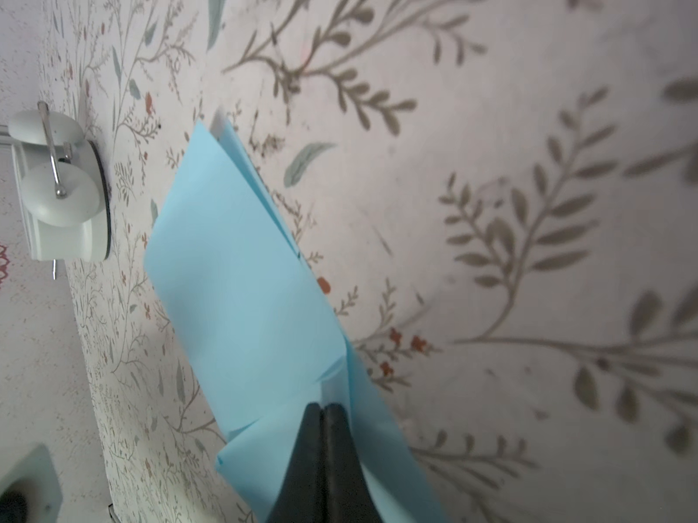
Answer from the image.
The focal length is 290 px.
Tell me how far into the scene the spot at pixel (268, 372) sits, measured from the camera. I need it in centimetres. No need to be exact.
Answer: 12 cm
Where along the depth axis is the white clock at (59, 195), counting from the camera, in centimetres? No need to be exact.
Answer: 21 cm
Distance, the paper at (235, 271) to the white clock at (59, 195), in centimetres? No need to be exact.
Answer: 21 cm
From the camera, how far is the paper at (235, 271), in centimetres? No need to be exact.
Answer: 12 cm
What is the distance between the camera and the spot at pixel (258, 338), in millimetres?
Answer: 121 mm
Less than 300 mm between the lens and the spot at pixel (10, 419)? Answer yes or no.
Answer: no
